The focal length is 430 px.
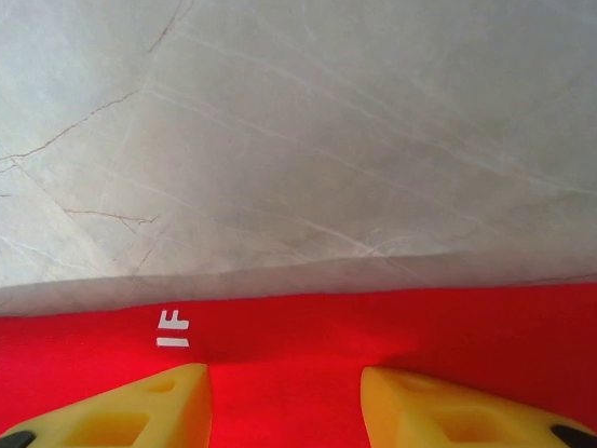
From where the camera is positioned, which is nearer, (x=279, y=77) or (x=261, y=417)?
(x=279, y=77)

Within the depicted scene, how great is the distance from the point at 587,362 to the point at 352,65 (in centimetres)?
6.0

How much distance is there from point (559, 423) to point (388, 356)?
0.03 metres

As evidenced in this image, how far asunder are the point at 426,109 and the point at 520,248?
2.7cm

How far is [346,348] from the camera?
3.27 inches

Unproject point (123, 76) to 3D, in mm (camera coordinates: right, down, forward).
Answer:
(-33, -28, 78)

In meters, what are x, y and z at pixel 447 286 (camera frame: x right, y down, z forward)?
(0.026, 0.011, 0.076)

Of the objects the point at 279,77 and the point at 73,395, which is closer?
the point at 279,77

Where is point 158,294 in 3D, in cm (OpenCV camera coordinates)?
(-3.5, 1.7, 10.4)

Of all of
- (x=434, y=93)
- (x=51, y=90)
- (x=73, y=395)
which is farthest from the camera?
(x=73, y=395)

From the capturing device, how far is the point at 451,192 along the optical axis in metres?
0.07

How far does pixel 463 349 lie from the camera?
75mm

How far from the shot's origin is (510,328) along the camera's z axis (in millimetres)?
72

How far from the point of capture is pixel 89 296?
115 mm

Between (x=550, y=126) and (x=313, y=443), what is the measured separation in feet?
0.27

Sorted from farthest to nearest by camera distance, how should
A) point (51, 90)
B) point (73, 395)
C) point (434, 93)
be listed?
1. point (73, 395)
2. point (51, 90)
3. point (434, 93)

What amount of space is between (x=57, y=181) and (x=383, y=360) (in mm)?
83

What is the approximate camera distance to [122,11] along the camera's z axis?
0.07 m

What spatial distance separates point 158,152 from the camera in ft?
0.27

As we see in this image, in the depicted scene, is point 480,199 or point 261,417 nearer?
point 480,199

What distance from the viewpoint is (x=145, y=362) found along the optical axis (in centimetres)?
10.1

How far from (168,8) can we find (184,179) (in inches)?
1.22

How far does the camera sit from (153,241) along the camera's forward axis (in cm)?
9.5
